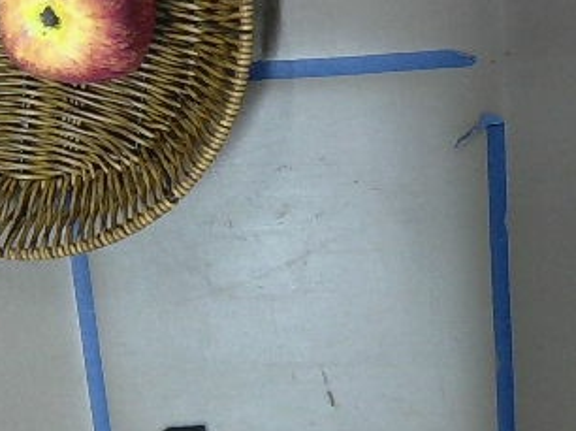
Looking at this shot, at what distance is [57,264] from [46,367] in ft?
0.21

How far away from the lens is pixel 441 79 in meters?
0.46

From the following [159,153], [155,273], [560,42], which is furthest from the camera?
[155,273]

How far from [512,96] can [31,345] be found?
31.2 cm

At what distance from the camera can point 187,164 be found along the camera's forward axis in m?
0.46

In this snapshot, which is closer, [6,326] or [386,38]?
[386,38]

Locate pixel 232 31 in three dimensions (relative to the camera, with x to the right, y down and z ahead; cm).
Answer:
(-2.7, -9.2, 43.9)

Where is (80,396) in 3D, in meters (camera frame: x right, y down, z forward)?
(-0.121, 0.106, 0.543)

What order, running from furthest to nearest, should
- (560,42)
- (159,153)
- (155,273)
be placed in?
1. (155,273)
2. (159,153)
3. (560,42)

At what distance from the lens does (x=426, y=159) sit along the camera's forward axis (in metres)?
0.47

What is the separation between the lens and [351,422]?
0.52 m

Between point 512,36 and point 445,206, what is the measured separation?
0.325 feet

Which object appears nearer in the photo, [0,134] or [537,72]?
[537,72]

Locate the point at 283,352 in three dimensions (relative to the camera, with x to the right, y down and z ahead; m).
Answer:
(-0.002, 0.079, 0.517)

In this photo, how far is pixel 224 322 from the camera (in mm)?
517

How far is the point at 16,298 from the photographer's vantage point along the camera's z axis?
1.745 ft

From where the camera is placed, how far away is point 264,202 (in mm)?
493

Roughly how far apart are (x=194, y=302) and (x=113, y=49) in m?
0.16

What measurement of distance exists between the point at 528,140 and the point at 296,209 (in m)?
0.13

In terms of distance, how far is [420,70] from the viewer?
0.46m

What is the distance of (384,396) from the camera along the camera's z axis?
1.690 ft

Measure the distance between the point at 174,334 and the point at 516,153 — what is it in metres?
0.22
